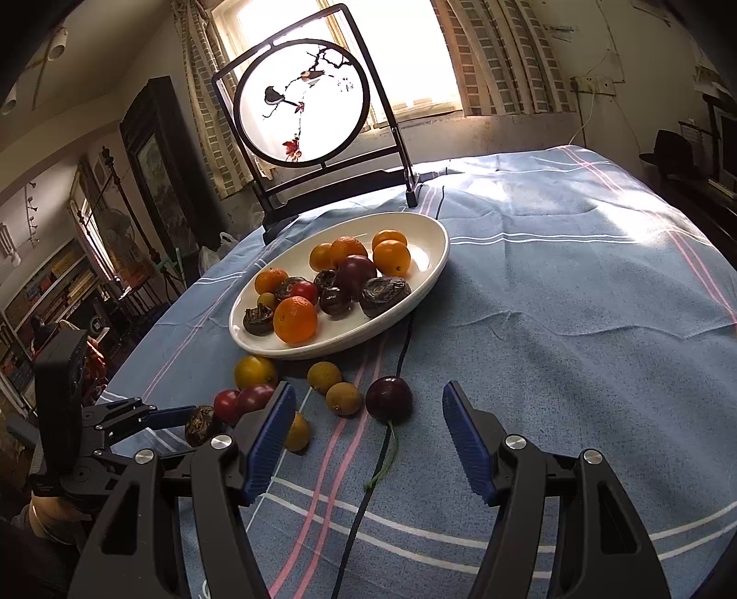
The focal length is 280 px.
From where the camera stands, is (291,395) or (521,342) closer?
(291,395)

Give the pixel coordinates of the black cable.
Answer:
(403,351)

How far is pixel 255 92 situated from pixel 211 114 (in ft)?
2.991

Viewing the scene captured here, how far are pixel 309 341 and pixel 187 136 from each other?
1843 mm

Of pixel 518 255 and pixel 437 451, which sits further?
pixel 518 255

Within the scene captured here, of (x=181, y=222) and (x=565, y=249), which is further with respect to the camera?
(x=181, y=222)

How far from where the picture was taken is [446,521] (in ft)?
0.357

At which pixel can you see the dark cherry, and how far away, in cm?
[389, 399], 16.1 cm

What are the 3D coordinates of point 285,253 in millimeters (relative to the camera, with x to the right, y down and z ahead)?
(-123, -88, 395)

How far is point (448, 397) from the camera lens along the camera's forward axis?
0.364 feet

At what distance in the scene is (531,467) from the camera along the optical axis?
0.200 feet

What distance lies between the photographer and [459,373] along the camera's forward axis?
18.0cm

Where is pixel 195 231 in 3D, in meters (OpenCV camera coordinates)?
(-1.070, -0.503, 1.448)

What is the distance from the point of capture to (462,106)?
0.779 meters

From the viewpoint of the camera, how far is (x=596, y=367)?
130mm

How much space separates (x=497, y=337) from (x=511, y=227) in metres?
0.194

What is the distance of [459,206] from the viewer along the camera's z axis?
414 millimetres

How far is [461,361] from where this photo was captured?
188 mm

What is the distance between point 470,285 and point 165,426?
1.016 feet
